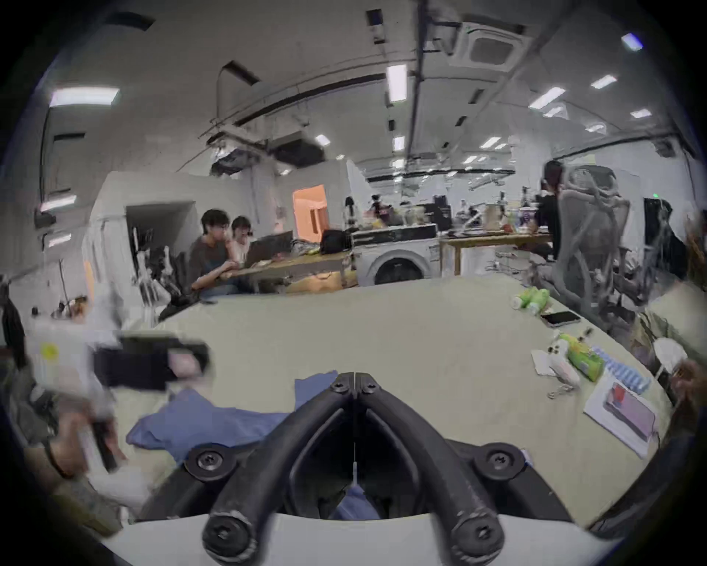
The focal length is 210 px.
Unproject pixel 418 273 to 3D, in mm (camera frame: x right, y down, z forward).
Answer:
(446, -67, 1398)

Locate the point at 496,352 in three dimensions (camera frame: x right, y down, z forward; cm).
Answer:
(34.3, 16.5, 41.1)

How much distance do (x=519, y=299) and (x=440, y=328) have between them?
32.4 cm

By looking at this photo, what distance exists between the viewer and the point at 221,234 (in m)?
1.478

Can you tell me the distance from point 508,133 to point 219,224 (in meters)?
7.758

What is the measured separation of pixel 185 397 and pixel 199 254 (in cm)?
144.4

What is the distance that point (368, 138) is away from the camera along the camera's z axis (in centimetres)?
662.8

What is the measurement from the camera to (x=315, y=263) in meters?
1.298

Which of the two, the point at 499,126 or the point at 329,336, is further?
the point at 499,126

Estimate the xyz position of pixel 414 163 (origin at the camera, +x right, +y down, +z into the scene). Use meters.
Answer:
(2.405, -4.681, 7.138)

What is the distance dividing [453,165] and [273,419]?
9.202m

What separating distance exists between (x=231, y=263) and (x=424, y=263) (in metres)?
1.430

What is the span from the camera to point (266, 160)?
5403 millimetres

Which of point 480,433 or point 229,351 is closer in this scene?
point 480,433

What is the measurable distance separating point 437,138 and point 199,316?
9.071 m

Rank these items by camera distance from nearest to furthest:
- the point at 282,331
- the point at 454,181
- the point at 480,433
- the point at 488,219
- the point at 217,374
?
the point at 480,433
the point at 217,374
the point at 282,331
the point at 488,219
the point at 454,181

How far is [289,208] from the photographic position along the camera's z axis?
6.214 metres

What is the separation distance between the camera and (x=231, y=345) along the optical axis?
2.050 ft

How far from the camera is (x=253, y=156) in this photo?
4939mm

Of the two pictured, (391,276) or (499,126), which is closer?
(391,276)

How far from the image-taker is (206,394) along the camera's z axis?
384mm

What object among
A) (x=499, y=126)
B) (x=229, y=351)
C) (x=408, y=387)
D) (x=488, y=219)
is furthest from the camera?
(x=499, y=126)

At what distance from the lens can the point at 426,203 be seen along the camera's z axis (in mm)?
7554
